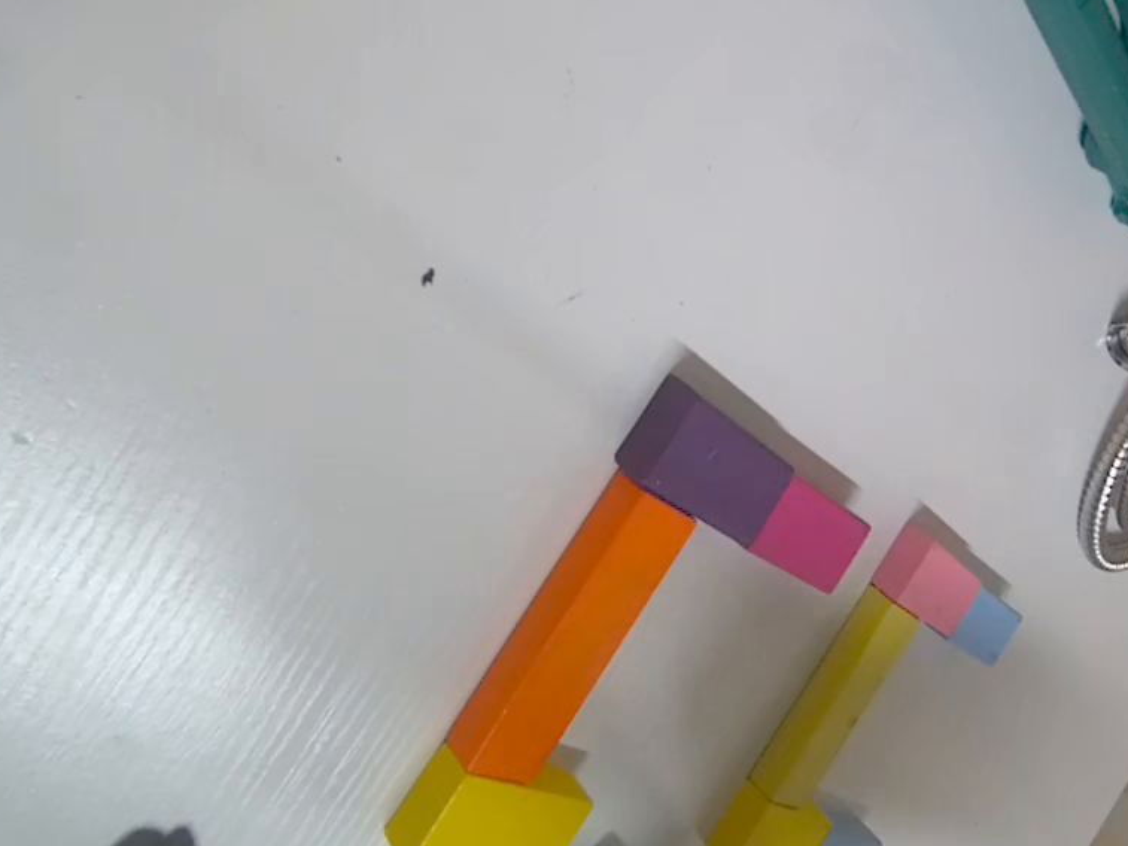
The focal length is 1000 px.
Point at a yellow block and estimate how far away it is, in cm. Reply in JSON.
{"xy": [471, 827], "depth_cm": 28.7}
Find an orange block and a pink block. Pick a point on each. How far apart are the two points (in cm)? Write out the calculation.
Orange block: at (580, 615), depth: about 28.5 cm
Pink block: at (808, 541), depth: about 34.0 cm
Gap across the image: about 7.2 cm
Depth gap = 34.0 - 28.5 = 5.5 cm
Straight-line distance = sqrt(gap across the image^2 + depth gap^2) = sqrt(7.2^2 + 5.5^2) = 9.1 cm
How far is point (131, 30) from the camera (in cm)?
17.6
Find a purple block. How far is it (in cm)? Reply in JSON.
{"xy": [689, 455], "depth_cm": 28.7}
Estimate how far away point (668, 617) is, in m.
0.33
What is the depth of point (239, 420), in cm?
21.4
